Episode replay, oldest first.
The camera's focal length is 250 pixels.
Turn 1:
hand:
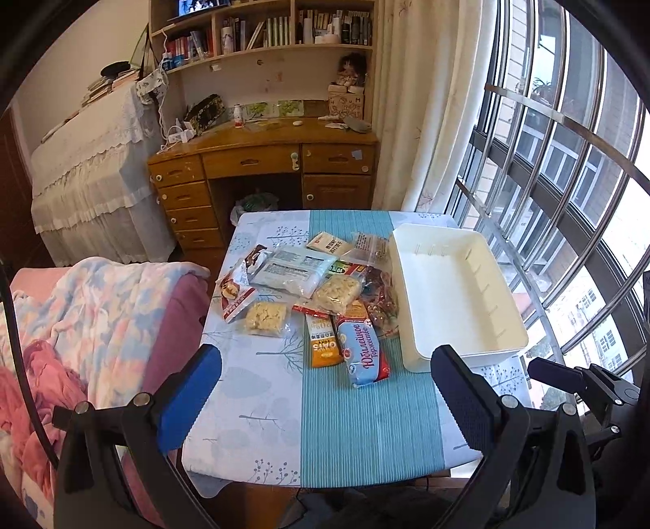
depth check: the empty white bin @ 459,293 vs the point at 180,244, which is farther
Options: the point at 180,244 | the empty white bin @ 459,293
the point at 180,244
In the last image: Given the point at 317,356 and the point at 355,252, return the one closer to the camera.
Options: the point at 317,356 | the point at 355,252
the point at 317,356
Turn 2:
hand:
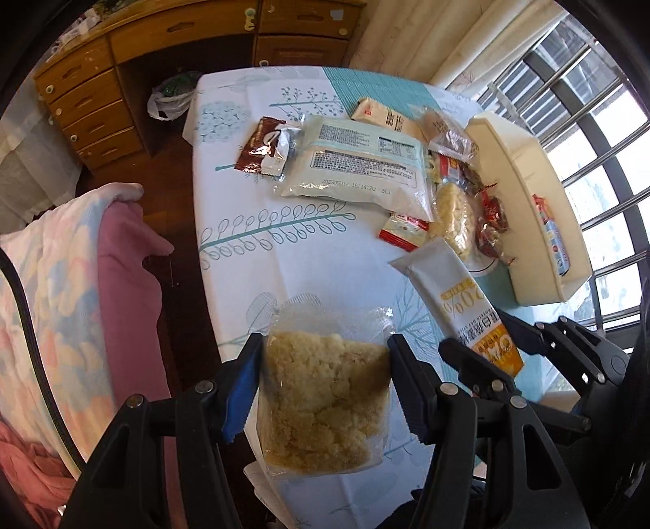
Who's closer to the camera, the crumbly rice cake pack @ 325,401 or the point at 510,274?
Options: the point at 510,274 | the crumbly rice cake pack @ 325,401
the crumbly rice cake pack @ 325,401
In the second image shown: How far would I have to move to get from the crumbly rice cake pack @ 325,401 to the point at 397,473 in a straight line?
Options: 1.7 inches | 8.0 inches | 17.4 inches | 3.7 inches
8.0 inches
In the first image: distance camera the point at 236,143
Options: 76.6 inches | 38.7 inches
38.7 inches
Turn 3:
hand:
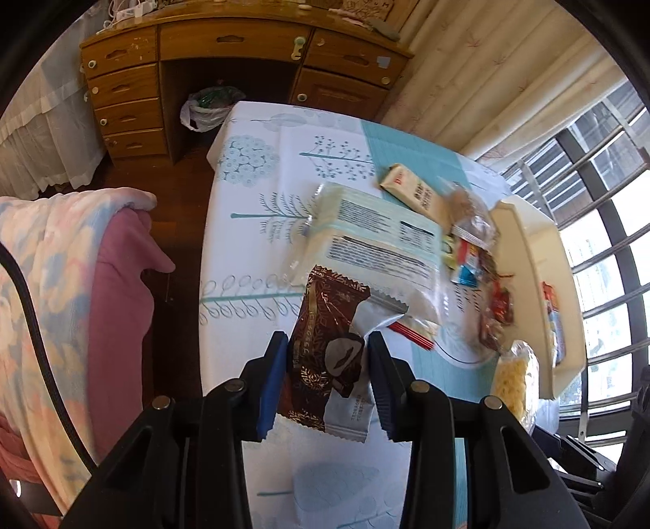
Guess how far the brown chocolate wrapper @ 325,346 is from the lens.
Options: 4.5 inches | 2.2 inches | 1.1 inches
4.5 inches
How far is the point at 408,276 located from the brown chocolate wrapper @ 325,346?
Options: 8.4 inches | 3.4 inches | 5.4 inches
5.4 inches
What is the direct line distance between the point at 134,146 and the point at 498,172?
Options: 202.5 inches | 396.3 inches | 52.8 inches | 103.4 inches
52.8 inches
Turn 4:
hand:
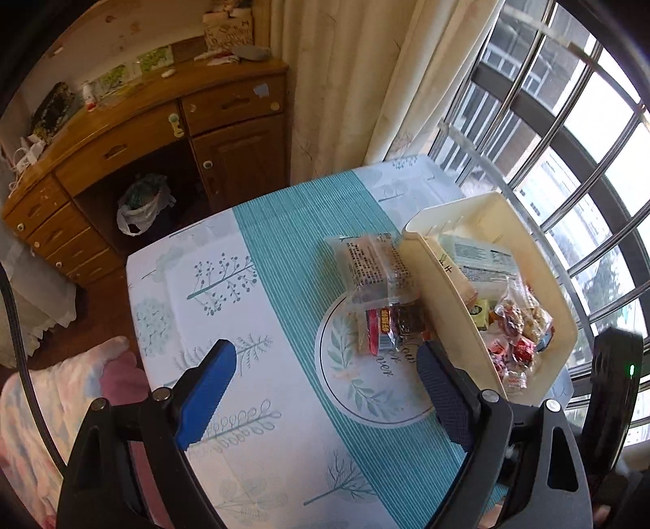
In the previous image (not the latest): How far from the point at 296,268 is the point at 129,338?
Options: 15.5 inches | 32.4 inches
15.5 inches
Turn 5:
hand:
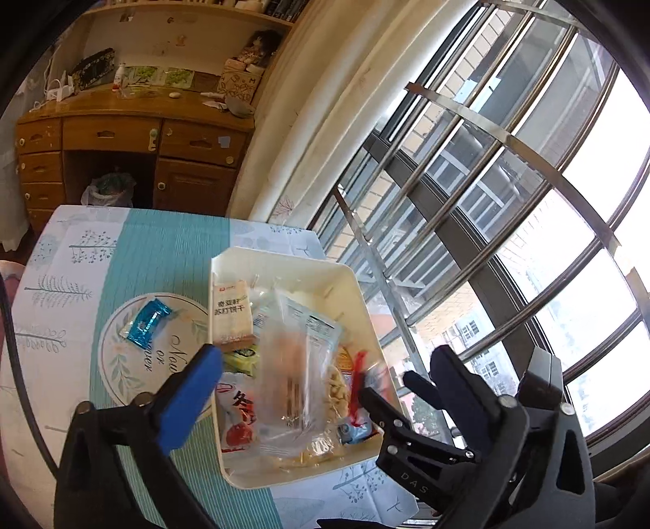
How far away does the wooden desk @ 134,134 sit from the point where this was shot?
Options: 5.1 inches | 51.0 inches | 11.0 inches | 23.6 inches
23.6 inches
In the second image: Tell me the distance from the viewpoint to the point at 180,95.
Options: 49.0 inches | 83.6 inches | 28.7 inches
28.7 inches
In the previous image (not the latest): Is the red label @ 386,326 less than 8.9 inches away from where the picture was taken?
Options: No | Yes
No
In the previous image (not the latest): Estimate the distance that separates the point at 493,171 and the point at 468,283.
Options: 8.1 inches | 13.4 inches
13.4 inches
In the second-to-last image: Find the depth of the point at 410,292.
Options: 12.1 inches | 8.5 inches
12.1 inches
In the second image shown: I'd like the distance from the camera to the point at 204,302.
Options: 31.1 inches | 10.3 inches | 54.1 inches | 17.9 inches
31.1 inches
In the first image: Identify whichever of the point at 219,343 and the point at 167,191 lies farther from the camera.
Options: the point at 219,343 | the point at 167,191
the point at 167,191
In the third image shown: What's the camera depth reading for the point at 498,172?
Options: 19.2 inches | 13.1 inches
19.2 inches
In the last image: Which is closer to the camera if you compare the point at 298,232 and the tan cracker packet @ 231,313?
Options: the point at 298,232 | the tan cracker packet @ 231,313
the tan cracker packet @ 231,313
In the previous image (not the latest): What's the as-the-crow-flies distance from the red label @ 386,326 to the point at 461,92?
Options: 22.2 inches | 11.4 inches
22.2 inches
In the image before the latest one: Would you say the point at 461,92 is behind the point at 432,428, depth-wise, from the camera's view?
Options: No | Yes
Yes
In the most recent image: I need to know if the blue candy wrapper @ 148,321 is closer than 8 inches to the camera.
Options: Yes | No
No
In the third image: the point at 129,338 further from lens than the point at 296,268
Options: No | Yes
Yes
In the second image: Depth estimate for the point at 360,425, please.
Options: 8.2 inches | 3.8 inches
3.8 inches
